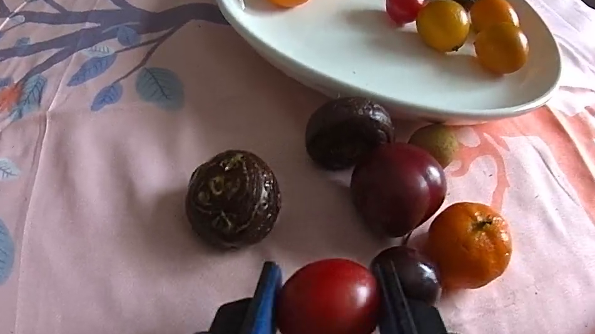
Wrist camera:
- Which side of the image, left or right, is farther from the small dark plum at (417, 274)?
- Left.
- Which half of the photo, right or left, would you crop off to get rid of the mandarin at (470, 244)?
- Right.
- If you counted objects on each side of the photo's vertical midline, which side's count, left or right, would leave out the mandarin at (470, 244)?
- Left.
- Suppose a lens blur is added that grows stronger with distance from the camera. Which of the red tomato at (330, 309) or the big red plum at (398, 188) would be less blurred?
- The red tomato.
